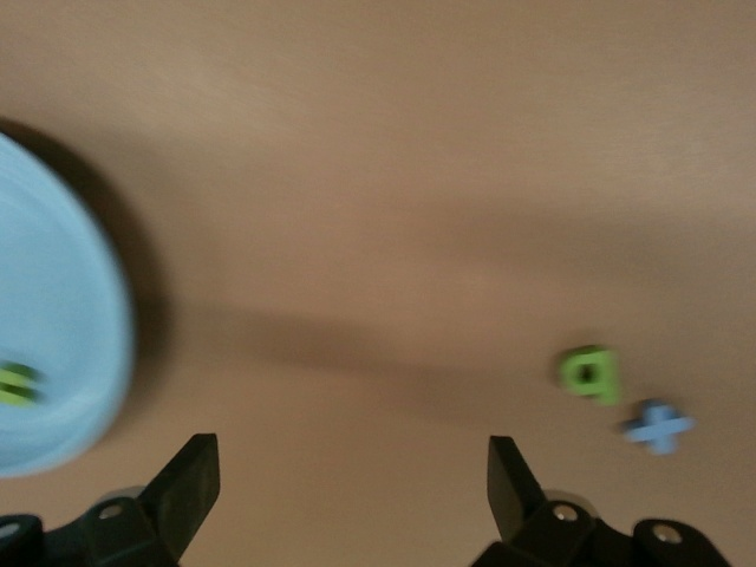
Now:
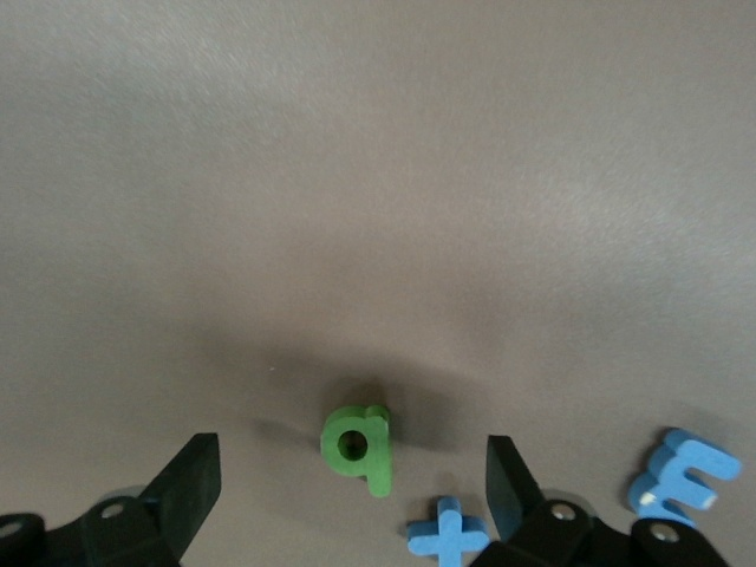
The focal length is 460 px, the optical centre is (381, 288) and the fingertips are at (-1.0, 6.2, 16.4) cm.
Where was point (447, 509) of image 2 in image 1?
[650, 407]
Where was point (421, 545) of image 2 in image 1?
[636, 435]
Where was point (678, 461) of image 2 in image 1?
out of view
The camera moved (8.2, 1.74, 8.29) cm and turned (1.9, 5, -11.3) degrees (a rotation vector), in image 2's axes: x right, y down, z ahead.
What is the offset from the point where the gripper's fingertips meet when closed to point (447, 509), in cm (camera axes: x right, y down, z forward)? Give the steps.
Same point in image 1: (650, 407)
Lens distortion: small
Corrected for the turn = (650, 407) rotated by (-1.9, -5, 11.3) degrees = (573, 463)
Shift in x = 573 - 447 = 126 px
Pixels from centre = 573 - 381 = 192 px
Depth = (focal length * move right - pixels from centre * move ahead) / shift = (460 * 8.2 - 192 * 8.29) / 126 = (3772 - 1591.68) / 126 = 2180.32 / 126 = 17.3 cm
Right of the camera = (x - centre x) * depth / focal length = (447 - 381) * 17.3 / 460 = 2.5 cm
Down from the camera = (y - centre y) * depth / focal length = (509 - 288) * 17.3 / 460 = 8.3 cm
From the fingertips = (right, down, depth) - fingertips = (2.5, 8.3, 17.3) - (-1.0, 6.2, 16.4) = (3.5, 2.1, 0.9) cm
Between the fingers? no
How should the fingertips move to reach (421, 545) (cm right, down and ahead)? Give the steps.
Same point in image 1: (636, 435)
Lens distortion: small
Corrected for the turn = (636, 435) rotated by (-1.9, -5, 11.3) degrees = (555, 488)
Shift in x = 555 - 421 = 134 px
Pixels from centre = 555 - 381 = 174 px
Depth = (focal length * move right - pixels from centre * move ahead) / shift = (460 * 8.2 - 174 * 8.29) / 134 = (3772 - 1442.46) / 134 = 2329.54 / 134 = 17.4 cm
Right of the camera = (x - centre x) * depth / focal length = (421 - 381) * 17.4 / 460 = 1.5 cm
Down from the camera = (y - centre y) * depth / focal length = (545 - 288) * 17.4 / 460 = 9.7 cm
From the fingertips = (right, down, depth) - fingertips = (1.5, 9.7, 17.4) - (-1.0, 6.2, 16.4) = (2.5, 3.5, 1.0) cm
Between the fingers? no
